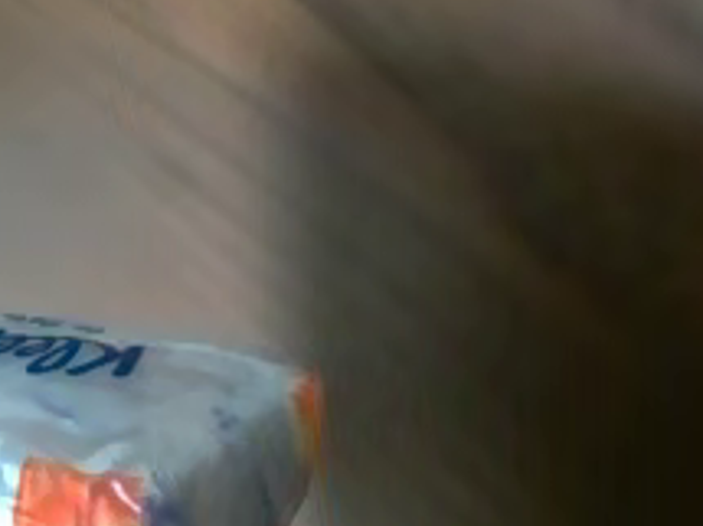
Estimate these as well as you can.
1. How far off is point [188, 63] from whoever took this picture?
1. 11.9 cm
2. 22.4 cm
1.
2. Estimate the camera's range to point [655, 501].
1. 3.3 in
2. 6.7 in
1.
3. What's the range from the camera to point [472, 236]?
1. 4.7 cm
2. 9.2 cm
2.
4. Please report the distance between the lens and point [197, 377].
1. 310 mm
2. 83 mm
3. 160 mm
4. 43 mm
2.
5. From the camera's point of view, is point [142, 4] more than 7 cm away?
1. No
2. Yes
2.
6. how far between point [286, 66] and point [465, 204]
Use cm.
2.5 cm.
